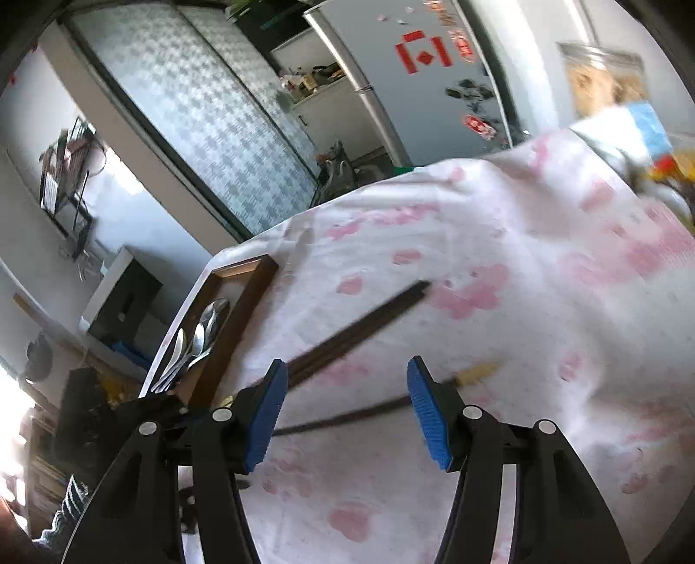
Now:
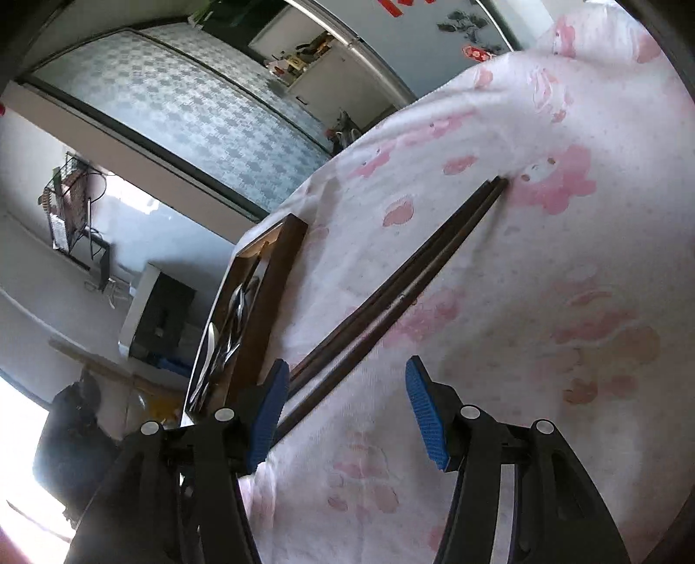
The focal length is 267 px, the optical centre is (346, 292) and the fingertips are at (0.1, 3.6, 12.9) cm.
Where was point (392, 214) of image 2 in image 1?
[345, 283]
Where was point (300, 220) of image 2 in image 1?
[274, 261]
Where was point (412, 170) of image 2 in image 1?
[371, 248]
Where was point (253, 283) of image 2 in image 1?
[224, 305]
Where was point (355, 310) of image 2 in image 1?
[303, 352]
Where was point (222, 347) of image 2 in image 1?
[189, 353]
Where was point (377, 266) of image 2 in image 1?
[325, 323]
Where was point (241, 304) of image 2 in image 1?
[211, 320]
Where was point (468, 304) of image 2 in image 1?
[378, 368]
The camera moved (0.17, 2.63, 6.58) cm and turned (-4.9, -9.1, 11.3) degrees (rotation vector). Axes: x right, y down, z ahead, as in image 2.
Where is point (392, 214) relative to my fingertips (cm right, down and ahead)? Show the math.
Match in image 1: (345, 283)
Lens distortion: too large to triangulate
Estimated depth: about 20.4 cm
Right of the camera: about 3.7 cm
Down from the camera: about -6.2 cm
From the fingertips = (right, down, depth) - fingertips = (3.7, -6.2, 20.4) - (0.1, 3.6, 12.9) = (3.6, -9.8, 7.5) cm
If I closed now, would that point be between the fingertips? no
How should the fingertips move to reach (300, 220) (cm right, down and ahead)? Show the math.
Match in image 1: (274, 261)
Lens distortion: too large to triangulate
Estimated depth: about 31.4 cm
Right of the camera: about -5.6 cm
Down from the camera: about -8.8 cm
From the fingertips = (right, down, depth) - fingertips = (-5.6, -8.8, 31.4) - (0.1, 3.6, 12.9) = (-5.7, -12.4, 18.5) cm
If I closed now, would that point be between the fingertips? no
